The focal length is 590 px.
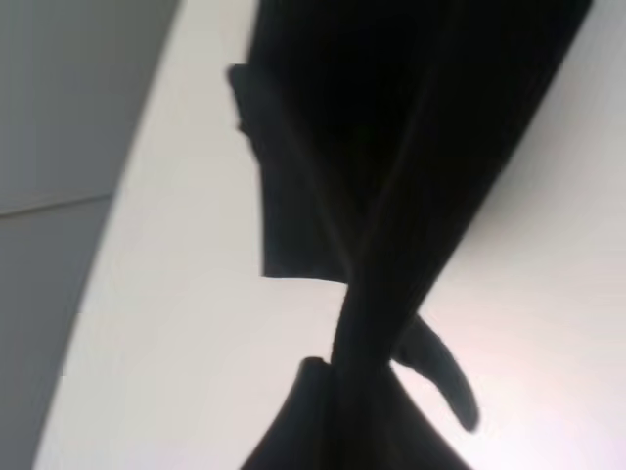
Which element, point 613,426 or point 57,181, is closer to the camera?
point 613,426

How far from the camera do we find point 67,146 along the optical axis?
0.455 m

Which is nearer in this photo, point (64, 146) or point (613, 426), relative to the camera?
point (613, 426)

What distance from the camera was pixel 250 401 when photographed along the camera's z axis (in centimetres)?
38.5

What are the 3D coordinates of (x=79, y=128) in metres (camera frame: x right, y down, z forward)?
(-0.175, -0.078, 0.452)

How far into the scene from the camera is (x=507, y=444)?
12.23 inches

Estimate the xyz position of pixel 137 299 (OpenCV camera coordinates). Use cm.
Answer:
(-12.4, 4.8, 42.4)

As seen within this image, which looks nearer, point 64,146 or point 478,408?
point 478,408

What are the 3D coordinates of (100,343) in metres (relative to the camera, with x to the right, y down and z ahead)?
(-0.162, 0.085, 0.459)

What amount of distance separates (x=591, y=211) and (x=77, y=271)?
432 mm

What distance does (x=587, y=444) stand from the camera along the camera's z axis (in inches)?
11.47

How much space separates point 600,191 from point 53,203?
0.394 meters

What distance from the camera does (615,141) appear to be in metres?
0.265

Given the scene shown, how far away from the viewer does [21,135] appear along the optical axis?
0.419 m

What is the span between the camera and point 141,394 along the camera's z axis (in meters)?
0.432

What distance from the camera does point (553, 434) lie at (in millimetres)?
298

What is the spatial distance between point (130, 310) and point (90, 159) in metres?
0.134

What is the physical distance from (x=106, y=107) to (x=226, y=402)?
0.239m

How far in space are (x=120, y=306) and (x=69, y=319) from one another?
0.502ft

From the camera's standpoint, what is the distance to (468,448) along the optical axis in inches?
12.72

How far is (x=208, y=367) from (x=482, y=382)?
0.592 ft
